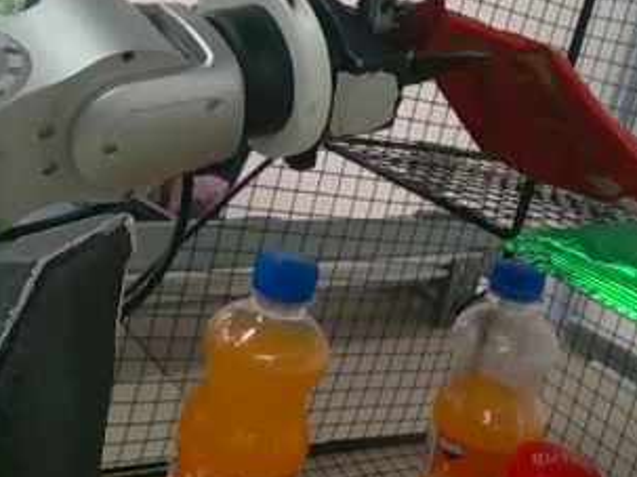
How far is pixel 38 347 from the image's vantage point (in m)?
0.074

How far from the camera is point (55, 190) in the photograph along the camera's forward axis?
23.2 centimetres

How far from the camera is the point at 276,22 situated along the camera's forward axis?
265mm

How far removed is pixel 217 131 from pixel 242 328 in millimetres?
132

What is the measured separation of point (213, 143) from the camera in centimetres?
25.4

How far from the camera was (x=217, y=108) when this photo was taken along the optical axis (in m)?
0.248

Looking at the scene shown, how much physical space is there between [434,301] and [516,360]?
12.71 inches

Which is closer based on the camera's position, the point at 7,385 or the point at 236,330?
the point at 7,385

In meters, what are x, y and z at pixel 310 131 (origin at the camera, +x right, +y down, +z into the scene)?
(-0.003, -0.035, 0.272)

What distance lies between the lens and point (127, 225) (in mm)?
104

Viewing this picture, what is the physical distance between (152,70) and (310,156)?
8.4 cm

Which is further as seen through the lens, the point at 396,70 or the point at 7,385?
the point at 396,70

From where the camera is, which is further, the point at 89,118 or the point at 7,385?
the point at 89,118

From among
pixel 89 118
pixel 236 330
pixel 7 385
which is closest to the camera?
pixel 7 385

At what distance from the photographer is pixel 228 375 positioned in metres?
0.362

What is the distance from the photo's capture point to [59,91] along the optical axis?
220 millimetres

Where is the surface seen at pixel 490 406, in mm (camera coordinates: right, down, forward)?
(86, 83, 424)

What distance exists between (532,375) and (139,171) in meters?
0.260

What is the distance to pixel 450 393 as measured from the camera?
0.437 metres

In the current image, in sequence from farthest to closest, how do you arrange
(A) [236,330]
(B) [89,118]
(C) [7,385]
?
(A) [236,330], (B) [89,118], (C) [7,385]

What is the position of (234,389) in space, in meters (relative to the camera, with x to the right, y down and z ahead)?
(-0.035, 0.063, 0.362)

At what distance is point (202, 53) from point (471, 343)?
0.243 meters

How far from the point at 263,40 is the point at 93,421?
192mm
